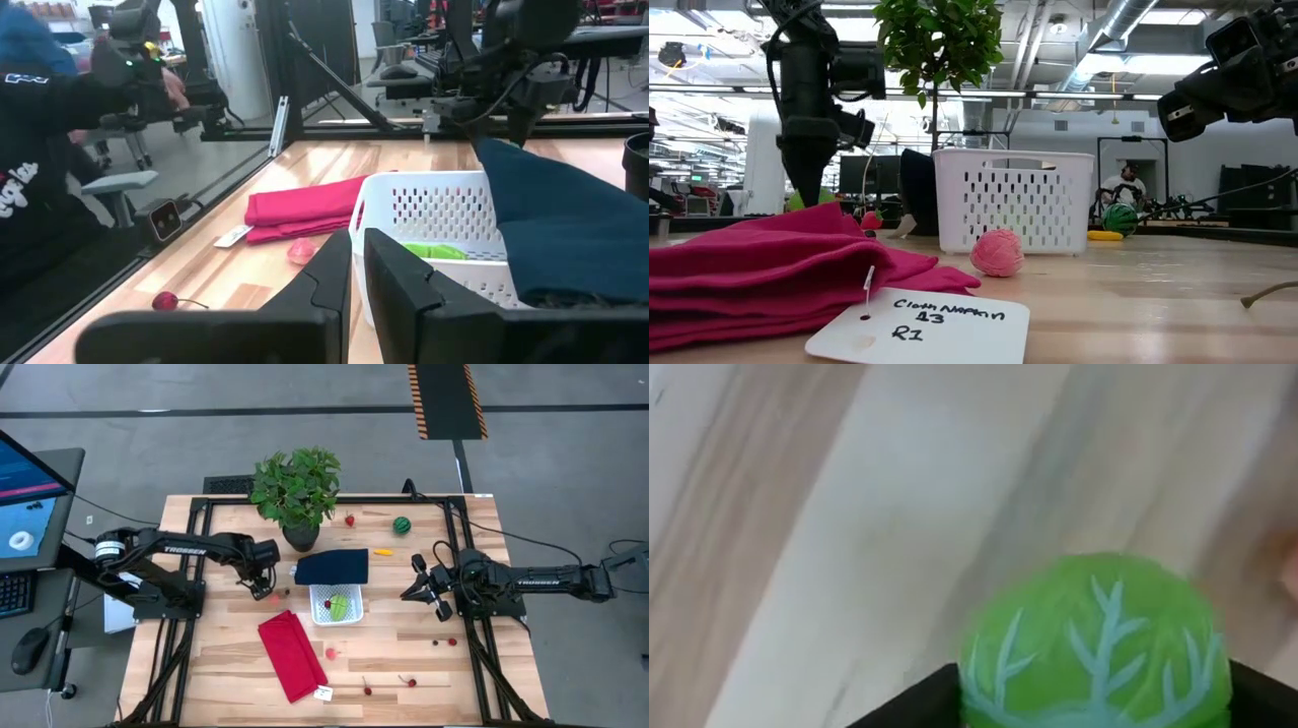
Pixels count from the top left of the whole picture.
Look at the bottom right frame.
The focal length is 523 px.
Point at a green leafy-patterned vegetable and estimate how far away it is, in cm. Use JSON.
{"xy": [1095, 703], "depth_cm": 8.6}
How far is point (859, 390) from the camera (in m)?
0.130
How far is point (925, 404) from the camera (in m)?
0.131
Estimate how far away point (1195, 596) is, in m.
0.090
